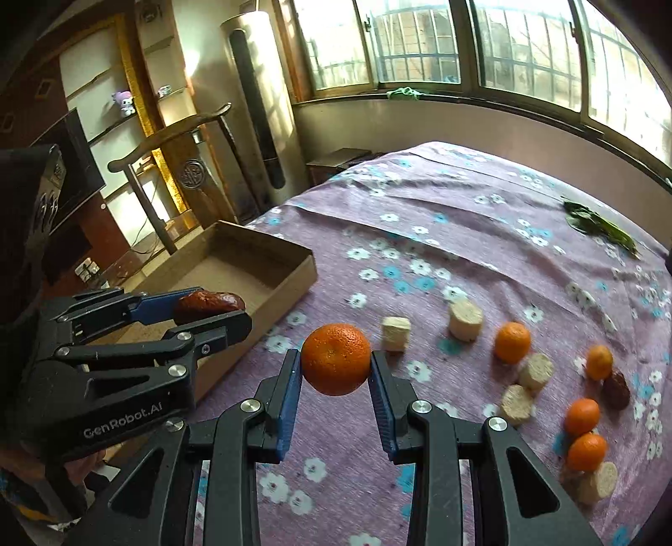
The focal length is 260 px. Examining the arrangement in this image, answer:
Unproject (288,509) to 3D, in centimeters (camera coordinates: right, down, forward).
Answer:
(-3.1, 15.9, 13.4)

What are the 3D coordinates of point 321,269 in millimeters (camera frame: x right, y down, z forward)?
(-13, -25, 313)

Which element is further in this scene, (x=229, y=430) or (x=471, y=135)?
(x=471, y=135)

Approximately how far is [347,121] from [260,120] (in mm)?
620

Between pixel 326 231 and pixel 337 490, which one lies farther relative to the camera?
pixel 326 231

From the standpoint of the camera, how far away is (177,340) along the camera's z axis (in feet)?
0.320

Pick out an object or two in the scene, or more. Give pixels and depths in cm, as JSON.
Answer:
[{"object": "orange tangerine", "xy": [336, 364], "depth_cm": 10.9}, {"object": "purple flowered cloth", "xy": [420, 235], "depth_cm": 32.5}, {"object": "box", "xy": [252, 269], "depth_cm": 32.8}]

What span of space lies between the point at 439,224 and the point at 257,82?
174.2cm

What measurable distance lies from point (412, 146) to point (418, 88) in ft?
1.281

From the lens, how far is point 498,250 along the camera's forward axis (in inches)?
10.99

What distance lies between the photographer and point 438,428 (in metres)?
0.064

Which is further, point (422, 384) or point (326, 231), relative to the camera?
point (326, 231)

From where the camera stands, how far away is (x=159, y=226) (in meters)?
0.648

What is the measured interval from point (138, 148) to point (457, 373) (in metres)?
0.896

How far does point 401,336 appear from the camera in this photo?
20.1cm

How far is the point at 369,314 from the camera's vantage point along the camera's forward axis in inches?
9.89

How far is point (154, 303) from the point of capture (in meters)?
0.139

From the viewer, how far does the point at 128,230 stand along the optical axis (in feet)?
4.956
